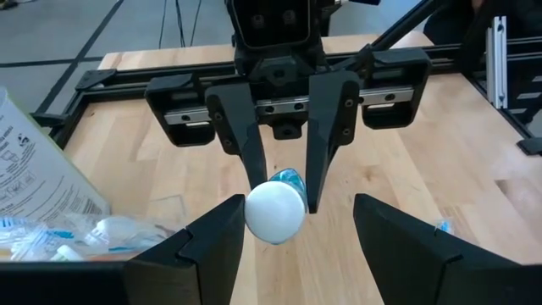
* **side offset the white cap seen at (275, 203) (metres; positive means right):** -0.01
